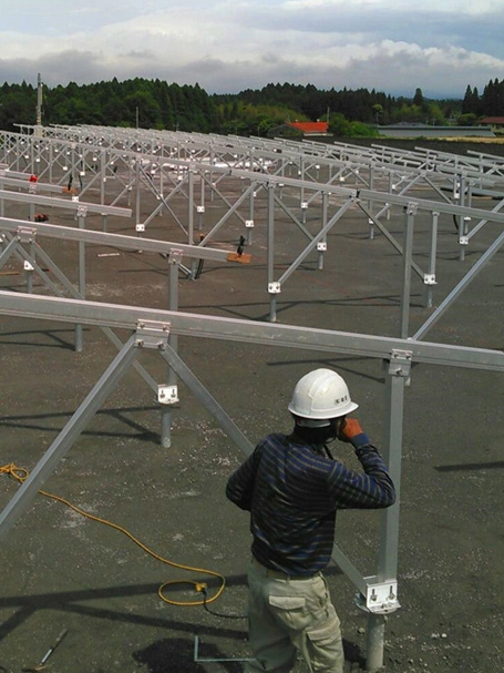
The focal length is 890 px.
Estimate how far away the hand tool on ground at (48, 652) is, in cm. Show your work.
Opposite edges: (26, 671), (67, 630)
Actual size ≈ 31.4 cm
Size in the image = √((67 - 26)² + (671 - 630)²) = 58 px
Distance = focal length × actual size / size in the image = 890 × 31.4 / 58 = 481.8 cm
